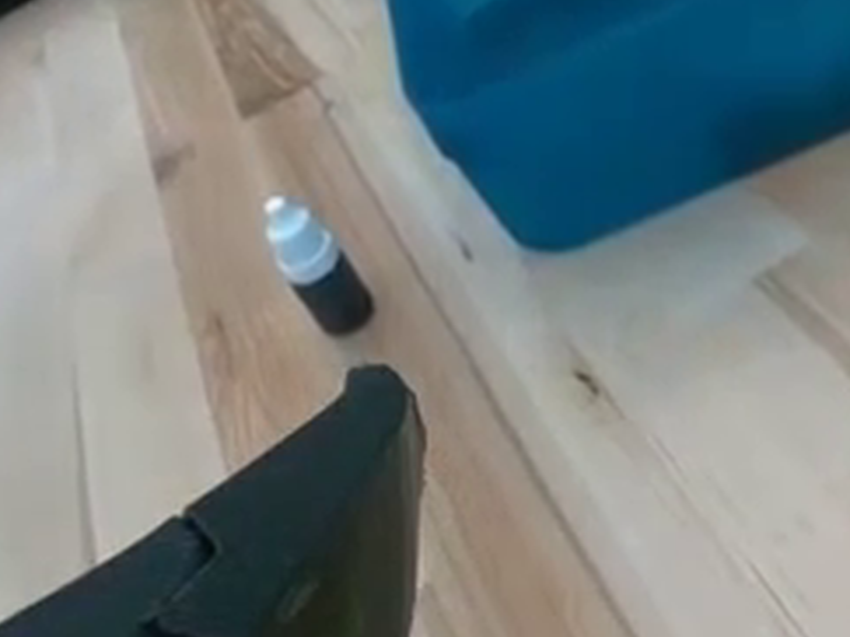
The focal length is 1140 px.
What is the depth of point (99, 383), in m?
0.387
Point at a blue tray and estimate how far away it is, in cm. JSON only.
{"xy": [624, 68], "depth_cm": 30.2}
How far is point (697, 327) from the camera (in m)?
0.307
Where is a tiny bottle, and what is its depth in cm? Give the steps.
Position in the image: (306, 250)
Endpoints: (270, 199), (355, 327)
Span in pixels = √((355 − 270)² + (327 − 199)²) = 154 px
Actual span ≈ 4.8 cm
Distance from the camera = focal length × actual span / span in pixels = 1140 × 4.8 / 154 = 35.5 cm
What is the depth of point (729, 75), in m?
0.311
